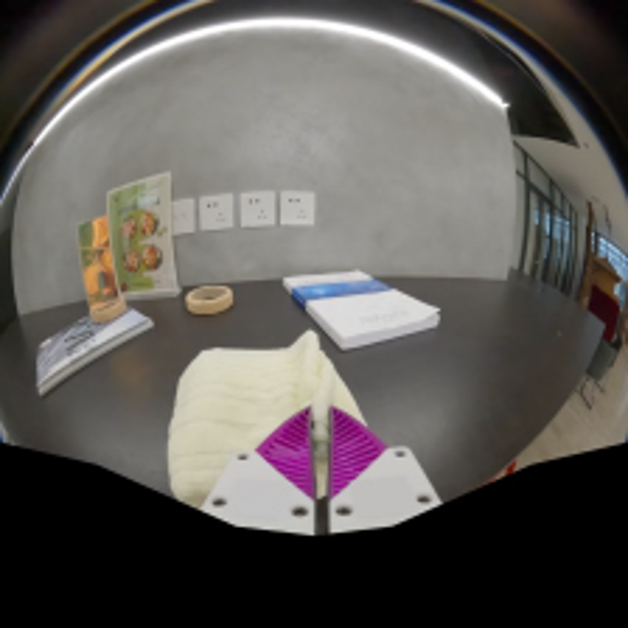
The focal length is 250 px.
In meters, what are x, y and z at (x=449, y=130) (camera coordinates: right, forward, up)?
(0.473, 0.561, 0.638)

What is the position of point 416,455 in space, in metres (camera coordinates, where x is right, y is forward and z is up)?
(0.094, 0.184, -0.131)

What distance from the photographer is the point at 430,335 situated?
39.1cm

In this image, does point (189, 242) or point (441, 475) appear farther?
point (189, 242)

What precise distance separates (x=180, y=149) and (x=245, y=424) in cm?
64.4

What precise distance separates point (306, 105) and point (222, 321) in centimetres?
59.0

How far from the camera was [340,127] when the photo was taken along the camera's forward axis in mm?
517

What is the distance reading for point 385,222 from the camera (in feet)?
2.13

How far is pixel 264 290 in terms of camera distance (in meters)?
0.57

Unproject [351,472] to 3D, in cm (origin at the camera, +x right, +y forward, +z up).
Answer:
(1.5, 8.4, -6.5)

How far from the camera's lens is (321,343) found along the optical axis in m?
0.37

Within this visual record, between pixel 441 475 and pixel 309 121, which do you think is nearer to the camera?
pixel 441 475

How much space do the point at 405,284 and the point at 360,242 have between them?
0.563 ft

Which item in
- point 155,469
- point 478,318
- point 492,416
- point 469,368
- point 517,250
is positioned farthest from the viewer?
point 517,250

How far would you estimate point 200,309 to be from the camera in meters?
0.44

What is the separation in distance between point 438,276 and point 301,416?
2.561 ft

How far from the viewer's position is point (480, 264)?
2.570 ft

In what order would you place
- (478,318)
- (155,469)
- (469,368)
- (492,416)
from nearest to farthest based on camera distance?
1. (155,469)
2. (492,416)
3. (469,368)
4. (478,318)

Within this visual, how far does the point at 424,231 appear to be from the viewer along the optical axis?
0.68 meters

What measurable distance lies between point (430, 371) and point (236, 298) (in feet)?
1.35

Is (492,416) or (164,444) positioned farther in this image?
(492,416)

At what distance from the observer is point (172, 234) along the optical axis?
19.18 inches

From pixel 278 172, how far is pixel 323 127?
181mm
